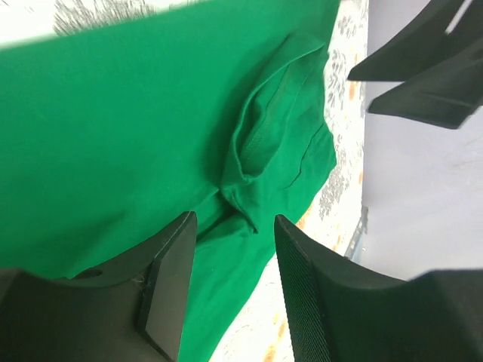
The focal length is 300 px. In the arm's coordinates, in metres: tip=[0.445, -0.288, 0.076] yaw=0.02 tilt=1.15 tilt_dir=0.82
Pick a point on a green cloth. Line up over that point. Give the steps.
Green cloth: at (136, 124)
Where the gripper would land: (162, 206)
Offset right in the picture ≈ -0.017 m
Offset up in the picture ≈ 0.047 m
Picture right, in the arm's axes = (cos(yaw), sin(yaw)) = (cos(0.02), sin(0.02)) = (1.000, 0.020)
Picture up, in the arm's axes = (-sin(yaw), cos(yaw)) = (-0.020, 1.000)
Move = offset right × picture right + offset up × picture up = -0.017 × (1.000, 0.020) + 0.047 × (-0.020, 1.000) = (-0.018, 0.047) m
Target = tip + move = (0.445, -0.288) + (-0.018, 0.047) = (0.427, -0.241) m
Distance to move = √((-0.018)² + 0.047²) = 0.050 m
Already lined up (within 0.02 m)? 0.050 ≥ 0.02, so no
